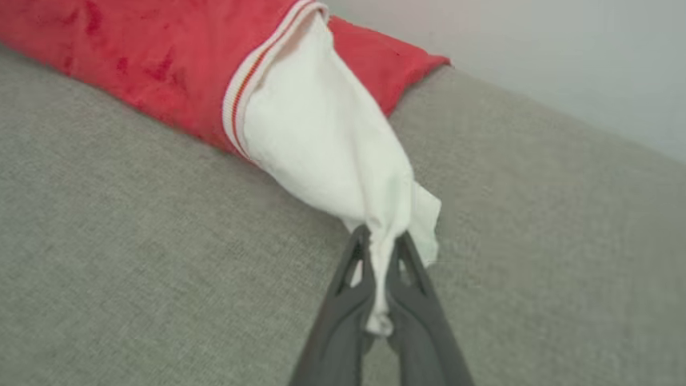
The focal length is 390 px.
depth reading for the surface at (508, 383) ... 146 millimeters
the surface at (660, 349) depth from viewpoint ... 161 millimeters
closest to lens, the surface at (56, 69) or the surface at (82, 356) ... the surface at (82, 356)
